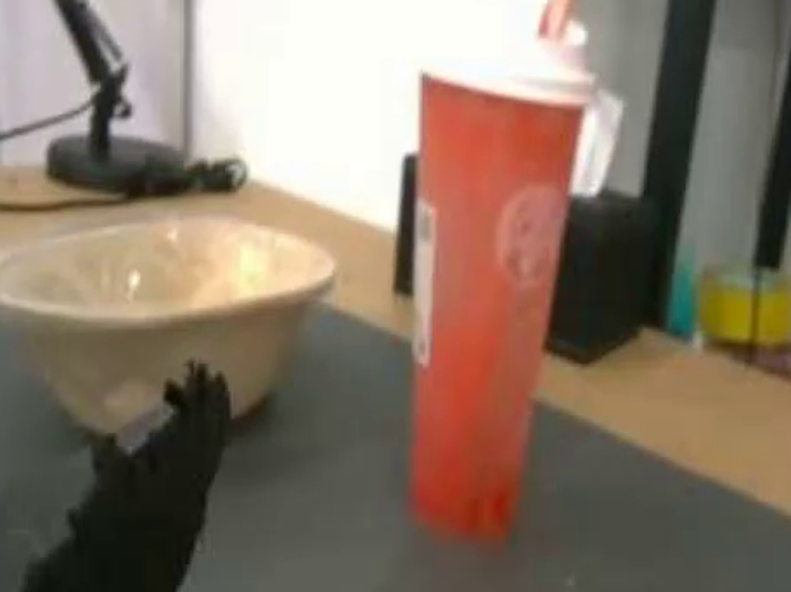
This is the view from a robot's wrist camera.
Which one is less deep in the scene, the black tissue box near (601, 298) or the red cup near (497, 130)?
the red cup

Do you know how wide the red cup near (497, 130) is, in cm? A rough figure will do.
around 7 cm

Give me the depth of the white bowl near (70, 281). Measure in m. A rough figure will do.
around 0.48 m

